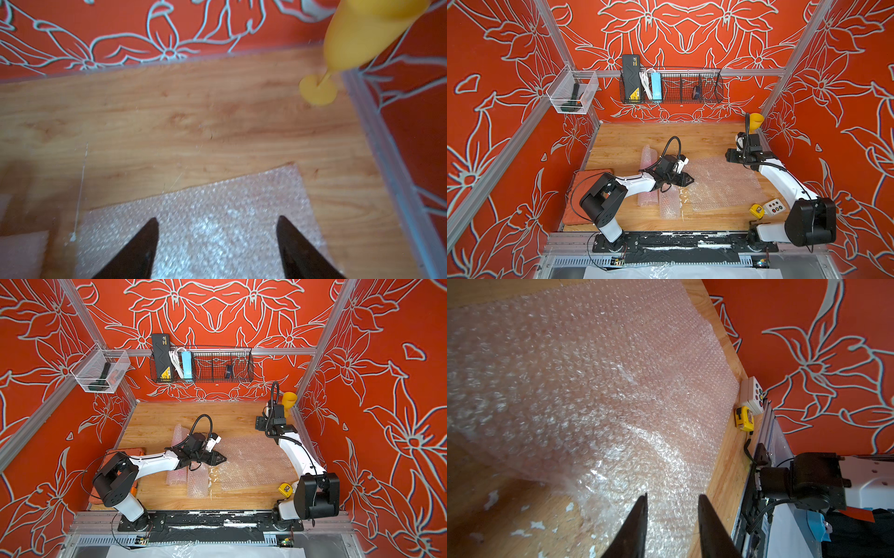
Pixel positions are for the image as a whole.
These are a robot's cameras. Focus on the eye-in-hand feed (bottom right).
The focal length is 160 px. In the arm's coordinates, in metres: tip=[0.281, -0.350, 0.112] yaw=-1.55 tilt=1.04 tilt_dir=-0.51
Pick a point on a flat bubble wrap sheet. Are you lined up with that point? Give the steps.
Flat bubble wrap sheet: pixel (592, 375)
Where the gripper would land, going straight down: (613, 493)
Error right in the image ~ -0.041 m
Error up in the image ~ 0.114 m
Image right, in the arm's axes = (cos(yaw), sin(yaw)) = (cos(-1.55), sin(-1.55)) = (0.021, -1.000)
Image up, in the arm's axes = (-sin(yaw), cos(yaw)) = (1.000, 0.021)
Move = error right * image right + error up * image up = -0.041 * (0.021, -1.000) + 0.114 * (1.000, 0.021) = (0.113, 0.043) m
New position = tip + move = (0.281, -0.350) + (0.113, 0.043) = (0.394, -0.307) m
Distance to move = sqrt(0.113**2 + 0.043**2) = 0.121 m
Lined up (within 0.02 m)? 0.121 >= 0.02, so no
